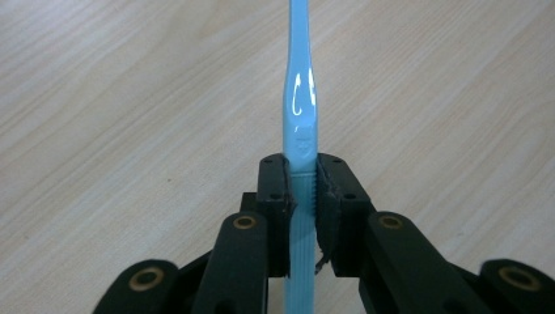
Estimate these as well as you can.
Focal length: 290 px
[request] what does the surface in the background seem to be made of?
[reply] wood or wood-look laminate
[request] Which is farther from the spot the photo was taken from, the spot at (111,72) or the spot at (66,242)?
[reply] The spot at (111,72).
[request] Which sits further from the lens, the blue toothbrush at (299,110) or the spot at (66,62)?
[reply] The spot at (66,62).
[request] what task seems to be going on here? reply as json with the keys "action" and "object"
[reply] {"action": "gripping", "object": "light blue toothbrush-like handle"}
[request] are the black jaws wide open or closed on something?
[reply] they're closed on a slim light blue handle.
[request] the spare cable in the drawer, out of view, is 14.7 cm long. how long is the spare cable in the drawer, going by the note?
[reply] the spare cable is 14.7 cm long.
